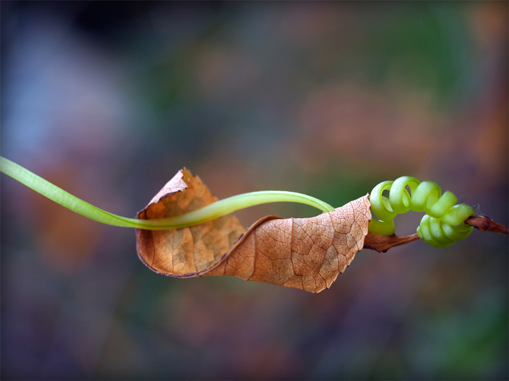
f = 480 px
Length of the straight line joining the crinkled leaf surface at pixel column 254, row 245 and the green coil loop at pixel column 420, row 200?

1.6 centimeters

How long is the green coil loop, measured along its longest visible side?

1.0 centimeters

